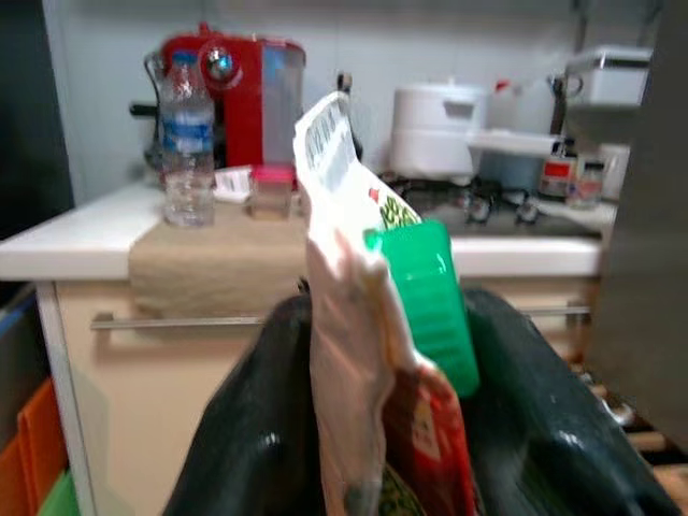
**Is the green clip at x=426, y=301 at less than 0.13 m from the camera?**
yes

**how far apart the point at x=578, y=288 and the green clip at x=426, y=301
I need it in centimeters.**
Roughly 60.4 cm.

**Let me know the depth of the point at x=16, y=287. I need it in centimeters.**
51.3 cm.

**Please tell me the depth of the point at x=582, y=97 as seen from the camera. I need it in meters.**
Roughly 0.972 m.

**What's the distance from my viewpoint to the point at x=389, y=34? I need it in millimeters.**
That's 937 mm.

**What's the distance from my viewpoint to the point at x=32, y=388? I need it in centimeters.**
About 51.6 cm from the camera.

